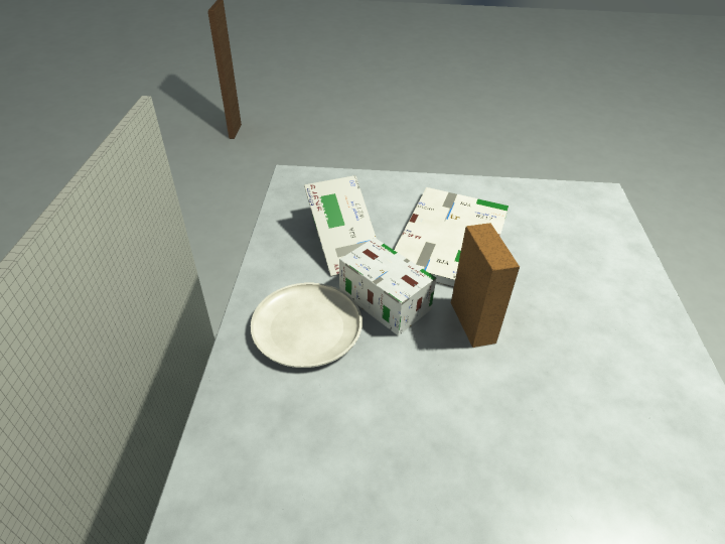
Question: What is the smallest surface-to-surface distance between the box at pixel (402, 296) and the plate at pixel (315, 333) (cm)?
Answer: 0.5 cm

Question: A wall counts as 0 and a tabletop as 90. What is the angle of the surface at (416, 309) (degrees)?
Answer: 0 degrees

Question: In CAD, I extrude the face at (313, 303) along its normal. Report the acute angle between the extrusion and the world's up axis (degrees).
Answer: 3 degrees

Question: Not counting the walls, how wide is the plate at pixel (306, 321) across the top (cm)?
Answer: 16.5 cm

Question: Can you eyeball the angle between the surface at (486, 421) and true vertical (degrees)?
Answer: 90 degrees

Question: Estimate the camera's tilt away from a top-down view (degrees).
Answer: 47 degrees

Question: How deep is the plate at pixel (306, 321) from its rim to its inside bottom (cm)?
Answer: 1.4 cm

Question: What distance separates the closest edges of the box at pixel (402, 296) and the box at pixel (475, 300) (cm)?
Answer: 3.7 cm

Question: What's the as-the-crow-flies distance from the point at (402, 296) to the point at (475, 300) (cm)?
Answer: 10.8 cm

